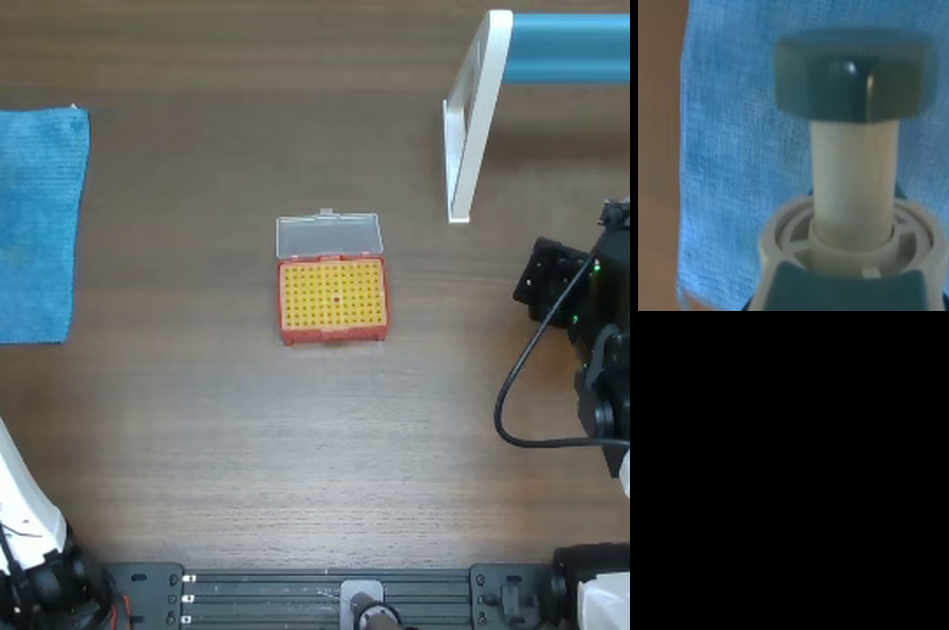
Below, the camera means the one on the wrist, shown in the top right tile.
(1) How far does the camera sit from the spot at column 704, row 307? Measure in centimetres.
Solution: 27.7 centimetres
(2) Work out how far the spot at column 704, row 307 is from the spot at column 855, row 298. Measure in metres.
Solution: 0.235 metres
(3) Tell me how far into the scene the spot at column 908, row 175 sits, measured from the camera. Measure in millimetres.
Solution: 172 millimetres
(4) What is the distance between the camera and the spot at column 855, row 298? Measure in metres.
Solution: 0.070 metres
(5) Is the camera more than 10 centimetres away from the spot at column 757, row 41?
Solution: yes
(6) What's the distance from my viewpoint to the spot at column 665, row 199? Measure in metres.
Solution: 0.248 metres
